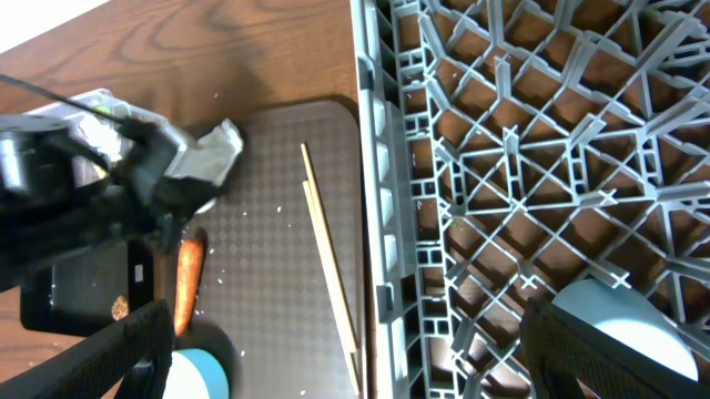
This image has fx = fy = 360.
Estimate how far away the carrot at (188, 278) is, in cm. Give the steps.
Physical size ≈ 13.3 cm
Opposite edges: (182, 332), (193, 238)
Size in pixels = √((193 - 182)² + (332 - 238)²) = 95 px
Distance = focal length × physical size / size in pixels = 360 × 13.3 / 95 = 50.4 cm
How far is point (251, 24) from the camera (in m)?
0.479
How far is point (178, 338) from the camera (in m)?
0.497
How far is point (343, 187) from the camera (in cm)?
40.5
